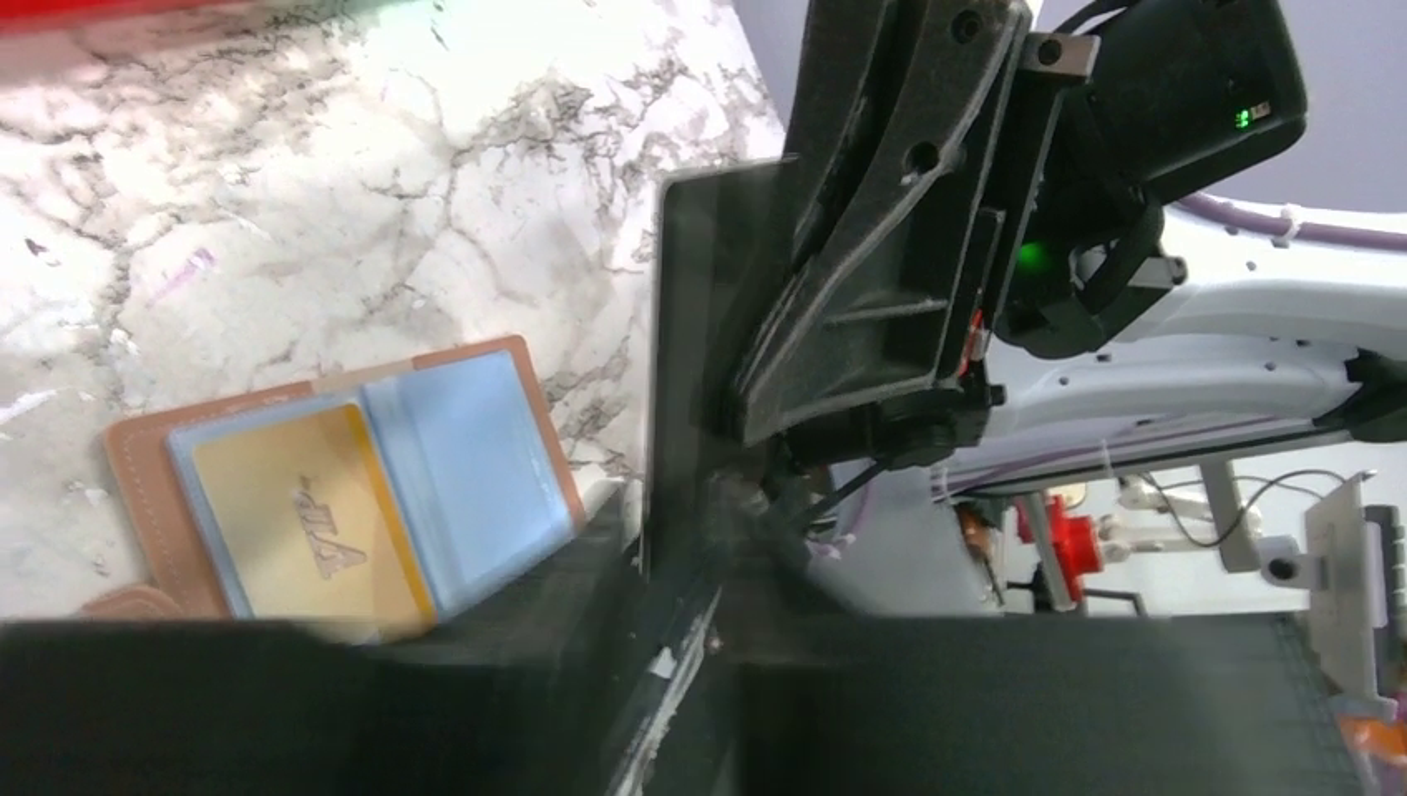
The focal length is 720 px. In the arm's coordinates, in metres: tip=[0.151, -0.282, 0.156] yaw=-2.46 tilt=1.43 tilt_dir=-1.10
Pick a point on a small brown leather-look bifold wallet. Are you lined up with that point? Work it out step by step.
Small brown leather-look bifold wallet: at (344, 498)
Where the gripper would land, going straight down: (313, 577)
Gap right in the image ≈ 0.004 m
Gap up in the image ≈ 0.026 m
Image right, in the arm's axes = (cos(yaw), sin(yaw)) = (cos(-2.46), sin(-2.46)) = (-0.777, -0.630)
Image up, in the arm's axes = (-sin(yaw), cos(yaw)) = (0.630, -0.777)
Move = gap right * image right + gap up * image up = 0.004 * (-0.777, -0.630) + 0.026 * (0.630, -0.777) = (0.013, -0.023) m
Goal = tip + move = (0.151, -0.282) + (0.013, -0.023) = (0.164, -0.305) m
Distance to move = sqrt(0.013^2 + (-0.023)^2) = 0.026 m
Lined up (within 0.02 m)? 0.026 >= 0.02, so no
